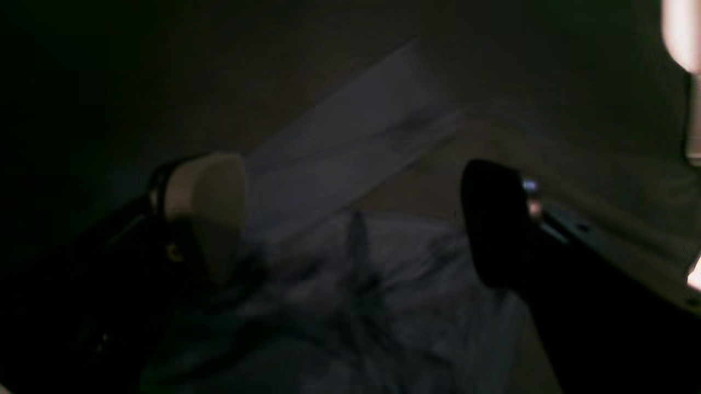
Comparing how far the spot at pixel <327, 351> and the spot at pixel <104, 145> are from the camera, the nearer is the spot at pixel <104, 145>.
From the look of it, the spot at pixel <270, 163> is 21.7 cm from the camera.
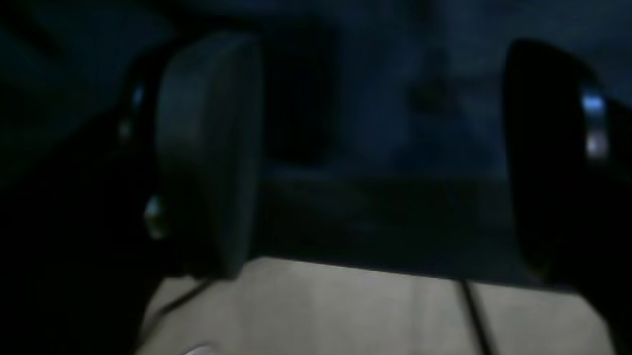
Comparing how far the spot at pixel <38, 71> and the spot at pixel <479, 251> are from the camera, the nearer is the spot at pixel <38, 71>.
From the look of it, the spot at pixel <542, 25> is 16.4 cm from the camera.
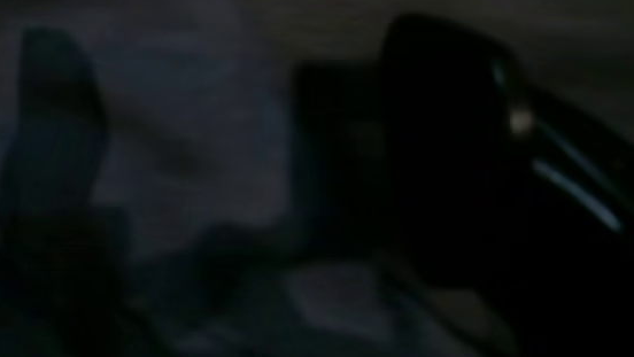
From the look of it, the spot at pixel <85, 149> is 13.8 cm from the camera.
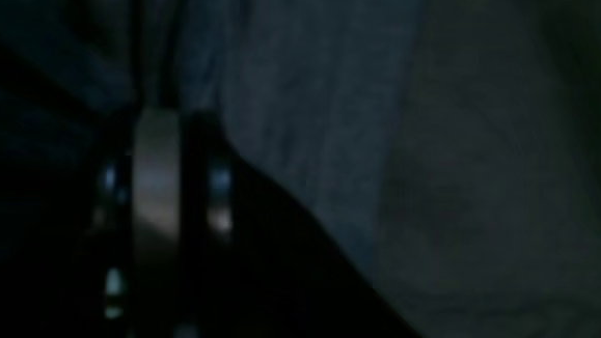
From the look of it, the spot at pixel <311, 107> is 15.9 cm from the camera.
